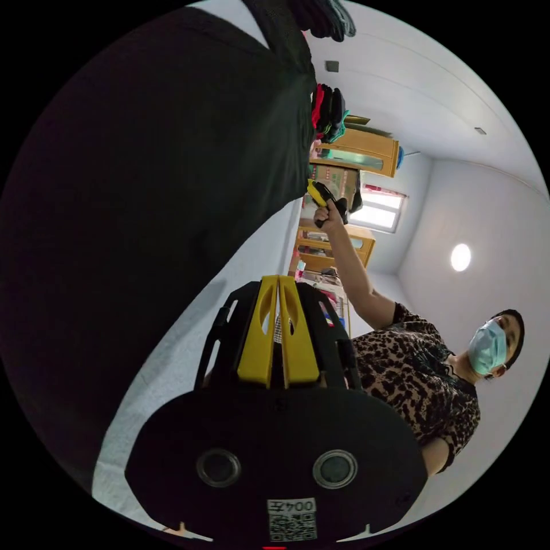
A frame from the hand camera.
Q: Give the depth of point [294, 399] relative to the camera.
A) 7.2 centimetres
B) 4.7 centimetres
C) 10.9 centimetres
D) 16.5 centimetres
A: B
Q: Estimate the distance from the camera to point [397, 351].
A) 13.9 centimetres
B) 26.2 centimetres
C) 7.4 centimetres
D) 3.9 centimetres
A: B
Q: Point [397, 351] is how far from point [385, 346]?
A) 3.1 centimetres
B) 10.7 centimetres
C) 19.8 centimetres
D) 5.8 centimetres
A: A
Q: Can you tell how far point [385, 346] is from the camera?
A) 29.0 centimetres
B) 14.8 centimetres
C) 56.6 centimetres
D) 110.5 centimetres
A: A
Q: Is point [311, 364] more distant from the camera than 2.7 centimetres?
A) Yes
B) No
A: A
Q: how far away is point [311, 364] from point [294, 399]
A: 2.0 centimetres
